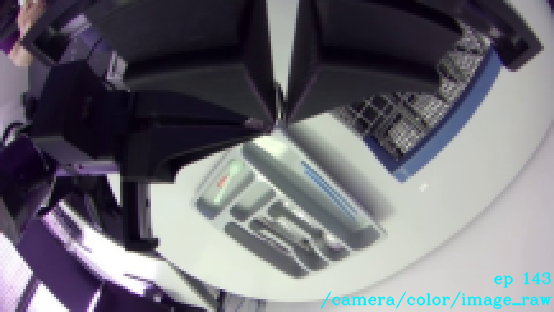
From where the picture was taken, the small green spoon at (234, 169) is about 41.3cm away.
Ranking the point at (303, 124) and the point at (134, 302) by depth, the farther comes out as the point at (134, 302).
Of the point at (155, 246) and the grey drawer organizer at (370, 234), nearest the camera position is the point at (155, 246).
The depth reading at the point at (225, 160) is 38.1cm.
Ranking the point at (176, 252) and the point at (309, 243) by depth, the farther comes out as the point at (176, 252).
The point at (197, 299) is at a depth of 87.1cm.
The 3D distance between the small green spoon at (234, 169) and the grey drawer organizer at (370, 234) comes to 33.0cm.
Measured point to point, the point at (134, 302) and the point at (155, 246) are 123.1cm apart.
